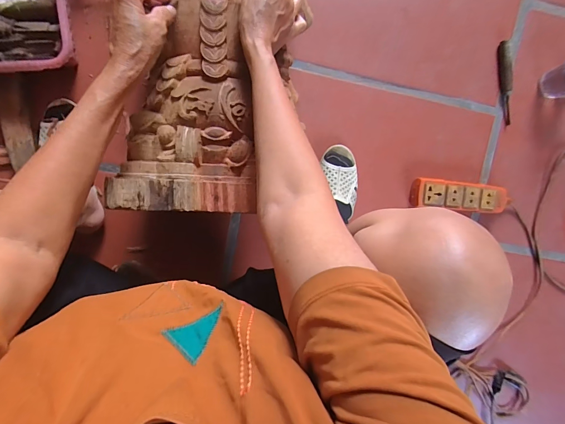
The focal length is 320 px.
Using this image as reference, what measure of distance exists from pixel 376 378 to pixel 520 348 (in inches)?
33.54

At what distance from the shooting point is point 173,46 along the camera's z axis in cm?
44.9

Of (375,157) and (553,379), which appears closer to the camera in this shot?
(375,157)

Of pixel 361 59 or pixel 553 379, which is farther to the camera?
pixel 553 379

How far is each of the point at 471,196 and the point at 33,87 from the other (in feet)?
2.820

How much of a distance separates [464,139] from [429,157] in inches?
3.54

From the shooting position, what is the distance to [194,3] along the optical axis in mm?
427

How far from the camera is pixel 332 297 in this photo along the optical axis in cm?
22.2

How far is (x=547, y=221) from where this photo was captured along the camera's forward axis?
2.345 ft

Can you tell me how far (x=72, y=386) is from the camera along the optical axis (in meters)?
0.218

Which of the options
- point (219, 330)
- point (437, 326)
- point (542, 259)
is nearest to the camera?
point (437, 326)

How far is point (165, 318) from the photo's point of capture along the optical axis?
334mm

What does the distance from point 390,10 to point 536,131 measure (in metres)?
0.425

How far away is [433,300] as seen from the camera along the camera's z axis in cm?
22.3

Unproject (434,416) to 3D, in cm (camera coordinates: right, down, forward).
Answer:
(7.6, 10.2, 16.1)

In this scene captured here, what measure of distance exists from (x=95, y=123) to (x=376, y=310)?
33.9cm

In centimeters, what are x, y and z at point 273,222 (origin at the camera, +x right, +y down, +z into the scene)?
(-0.8, 1.0, 29.7)

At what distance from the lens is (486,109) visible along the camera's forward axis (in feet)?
2.269

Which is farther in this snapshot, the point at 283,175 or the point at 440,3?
the point at 440,3

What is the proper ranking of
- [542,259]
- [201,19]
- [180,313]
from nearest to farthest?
1. [180,313]
2. [201,19]
3. [542,259]

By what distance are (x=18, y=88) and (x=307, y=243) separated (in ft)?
2.010

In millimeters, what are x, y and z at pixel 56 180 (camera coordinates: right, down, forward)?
(-227, -32, 322)

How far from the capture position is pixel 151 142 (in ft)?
1.429
